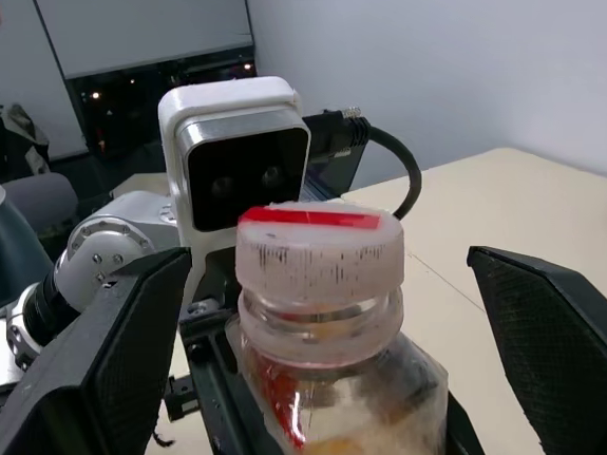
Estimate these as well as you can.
Of point [268, 97] and point [259, 230], the more distant from the viewpoint is point [268, 97].
The camera depth at point [103, 261] is 0.220 meters.
Point [545, 370] lies at roughly 0.076 meters from the camera.
Looking through the camera, point [211, 188] is about 0.133 meters away.
